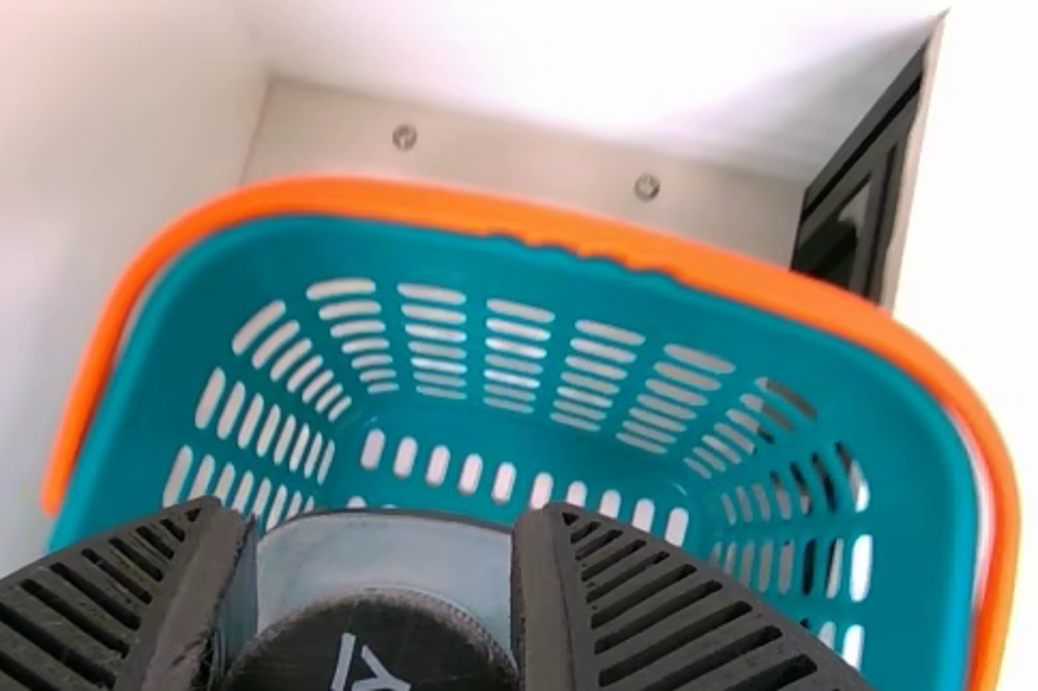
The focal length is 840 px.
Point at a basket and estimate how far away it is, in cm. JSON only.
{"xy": [346, 342], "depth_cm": 36.6}
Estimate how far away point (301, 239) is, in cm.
28.4
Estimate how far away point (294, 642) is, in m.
0.100
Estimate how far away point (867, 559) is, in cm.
27.3
